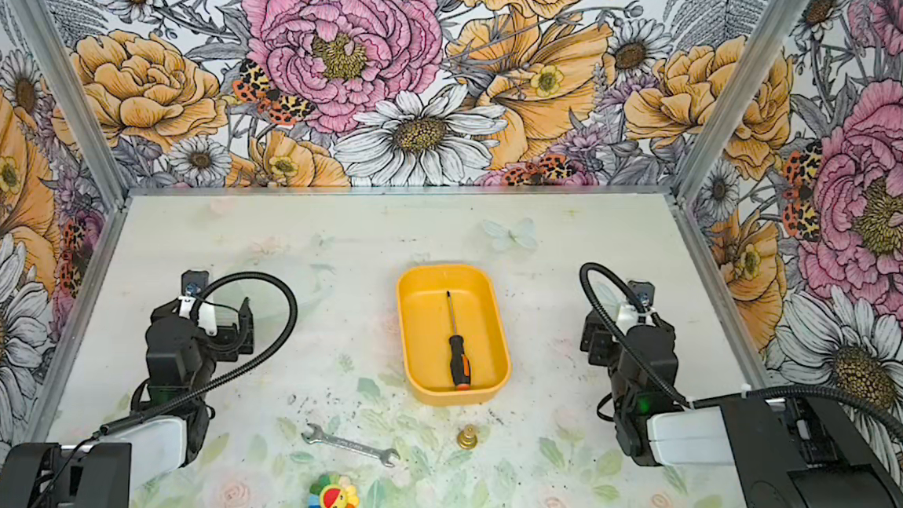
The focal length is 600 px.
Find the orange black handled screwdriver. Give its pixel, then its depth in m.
(461, 370), 0.945 m
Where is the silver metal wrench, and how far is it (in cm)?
(317, 436), 90.4 cm
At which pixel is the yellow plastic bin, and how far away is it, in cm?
(478, 308), 105.6 cm
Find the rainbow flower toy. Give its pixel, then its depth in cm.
(331, 495), 83.4 cm
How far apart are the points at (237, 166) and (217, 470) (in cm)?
61.4
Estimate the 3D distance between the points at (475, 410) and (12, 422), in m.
0.72
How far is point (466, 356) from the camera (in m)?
0.97
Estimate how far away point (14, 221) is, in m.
0.93
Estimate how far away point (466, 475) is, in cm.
86.9
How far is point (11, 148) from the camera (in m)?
0.93
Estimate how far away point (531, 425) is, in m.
0.93
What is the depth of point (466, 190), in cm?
128.7
